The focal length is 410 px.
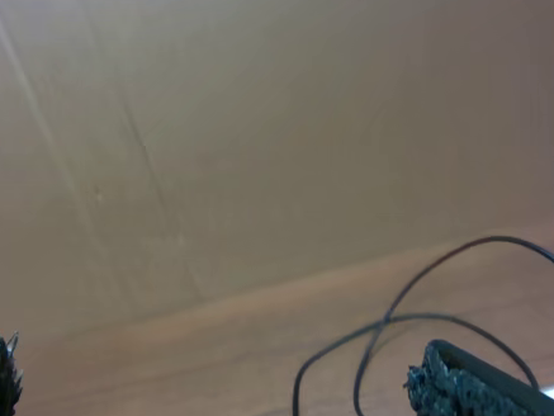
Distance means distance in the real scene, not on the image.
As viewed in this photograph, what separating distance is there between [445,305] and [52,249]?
59.6 centimetres

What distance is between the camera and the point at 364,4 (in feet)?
1.810

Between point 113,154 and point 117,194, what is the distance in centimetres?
6.5

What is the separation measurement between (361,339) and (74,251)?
47.4 centimetres

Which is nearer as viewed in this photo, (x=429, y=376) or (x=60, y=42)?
(x=429, y=376)

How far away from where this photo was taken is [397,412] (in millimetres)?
398

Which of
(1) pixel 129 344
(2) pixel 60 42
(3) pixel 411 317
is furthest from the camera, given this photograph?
(1) pixel 129 344

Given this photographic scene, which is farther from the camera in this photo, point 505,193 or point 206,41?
point 505,193

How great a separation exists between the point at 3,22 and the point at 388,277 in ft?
2.172

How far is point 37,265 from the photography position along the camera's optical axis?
0.663m

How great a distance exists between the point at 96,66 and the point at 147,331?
42.1 centimetres

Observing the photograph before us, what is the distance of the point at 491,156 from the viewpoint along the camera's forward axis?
24.48 inches

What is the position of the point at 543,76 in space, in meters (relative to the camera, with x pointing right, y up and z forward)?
(0.347, 0.173, 0.588)

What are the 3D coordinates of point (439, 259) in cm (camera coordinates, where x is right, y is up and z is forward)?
(22.6, -7.2, 61.2)

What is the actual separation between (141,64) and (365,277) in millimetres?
448

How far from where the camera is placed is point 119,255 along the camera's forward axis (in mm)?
660

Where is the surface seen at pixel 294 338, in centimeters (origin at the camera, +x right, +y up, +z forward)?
(2.1, -16.8, 53.7)

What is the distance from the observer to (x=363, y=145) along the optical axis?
2.008 ft

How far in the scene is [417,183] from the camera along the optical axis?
2.073ft

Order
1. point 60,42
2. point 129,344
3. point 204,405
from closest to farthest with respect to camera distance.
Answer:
point 204,405
point 60,42
point 129,344

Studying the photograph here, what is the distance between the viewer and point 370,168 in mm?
622

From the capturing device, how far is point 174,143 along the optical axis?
606 mm

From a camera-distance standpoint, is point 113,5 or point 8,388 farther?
point 113,5
